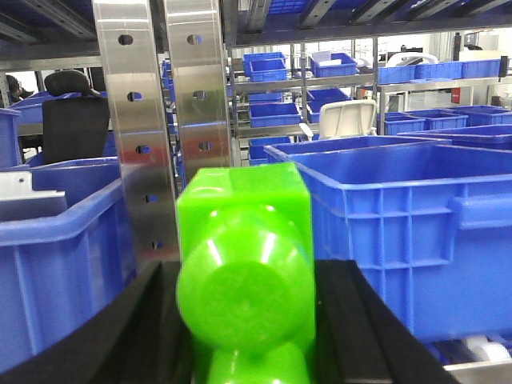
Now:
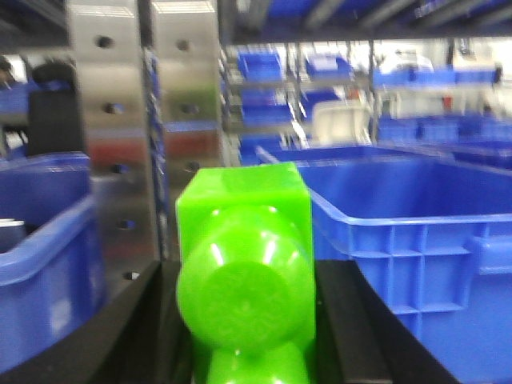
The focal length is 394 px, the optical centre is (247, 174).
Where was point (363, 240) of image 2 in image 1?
[356, 203]
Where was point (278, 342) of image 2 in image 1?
moved
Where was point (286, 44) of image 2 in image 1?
[290, 43]
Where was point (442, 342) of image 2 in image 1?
[432, 294]
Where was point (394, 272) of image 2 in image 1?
[386, 231]
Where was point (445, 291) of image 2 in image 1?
[432, 247]
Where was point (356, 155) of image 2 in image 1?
[361, 145]
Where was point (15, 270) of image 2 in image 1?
[60, 232]
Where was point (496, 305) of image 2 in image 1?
[480, 258]
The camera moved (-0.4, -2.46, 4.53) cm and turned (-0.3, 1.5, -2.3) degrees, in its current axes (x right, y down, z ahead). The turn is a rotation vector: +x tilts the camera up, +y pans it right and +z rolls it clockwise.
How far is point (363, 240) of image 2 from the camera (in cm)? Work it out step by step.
Same point in image 1: (356, 203)
Lens distortion: small
Without the rotation = (356, 203) rotated by (0.3, -1.5, 2.3) degrees = (344, 205)
Shift in y = 205 - 240 = -35 px
Pixels from centre = 205 - 174 = 31 px
Depth = (focal length * move down - pixels from centre * move ahead) / shift = (394 * (-2.46) - 31 * 4.53) / (-35) = (-969.24 - 140.43) / (-35) = -1109.67 / (-35) = 31.7 cm
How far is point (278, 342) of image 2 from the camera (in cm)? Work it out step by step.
Same point in image 1: it moved, so can't triangulate
Depth: about 8.8 cm
